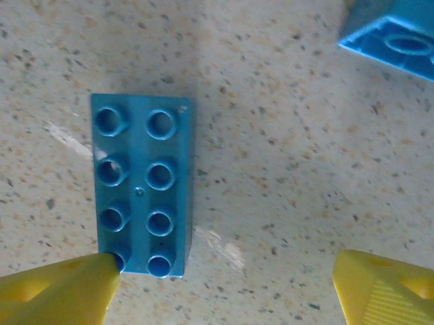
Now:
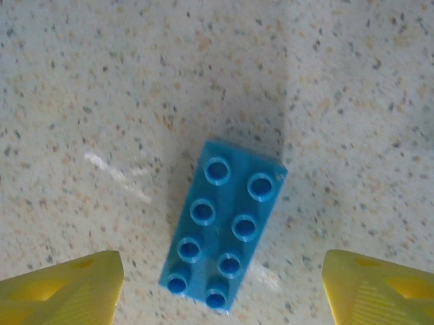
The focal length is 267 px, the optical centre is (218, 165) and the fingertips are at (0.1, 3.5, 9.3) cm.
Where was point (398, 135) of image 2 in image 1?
[298, 24]
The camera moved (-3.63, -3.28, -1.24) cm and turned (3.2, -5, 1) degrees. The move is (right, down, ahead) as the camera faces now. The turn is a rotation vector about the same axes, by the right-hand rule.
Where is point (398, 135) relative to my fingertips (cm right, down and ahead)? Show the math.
Match in image 1: (298, 24)
Lens distortion: small
With the camera's turn undone = (298, 24) rotated by (-3.2, 5, -1) degrees = (319, 37)
Parallax in y = 37 - 135 = -98 px
Pixels from centre = 37 - 165 = -128 px
Depth = (focal length · move down - pixels from centre · move ahead) / parallax = (267 · (-3.28) - (-128) · (-1.24)) / (-98) = (-875.76 - 158.72) / (-98) = -1034.48 / (-98) = 10.6 cm
Right of the camera ≈ 7.3 cm
Down from the camera ≈ -1.2 cm
Offset = (right, down, depth) - fingertips = (7.3, -1.2, 10.6) - (0.1, 3.5, 9.3) = (7.2, -4.7, 1.3) cm
If I closed now, would that point be between the fingertips? no
